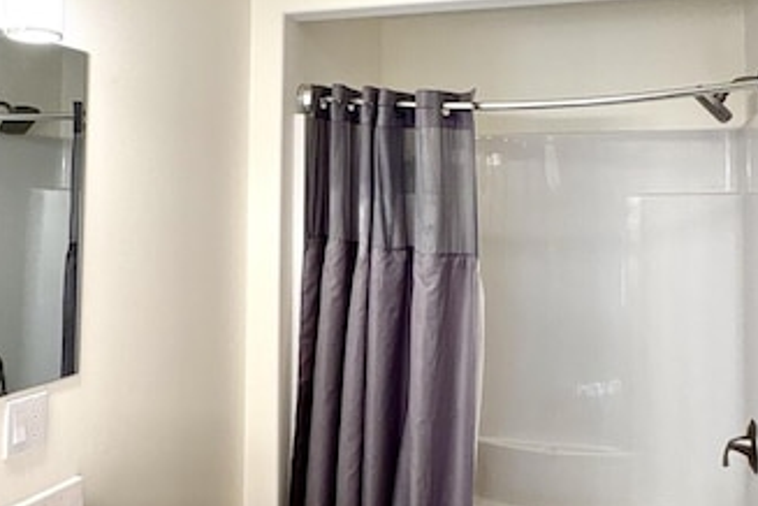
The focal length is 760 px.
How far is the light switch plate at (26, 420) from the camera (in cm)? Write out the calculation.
Endpoints: (27, 393), (24, 454)
Actual span: about 12.3 cm
Apparent span = sqrt((27 - 24)^2 + (454 - 393)^2) = 61 px
Distance from the camera = focal length * actual span / apparent span = 760 * 12.3 / 61 = 153.2 cm
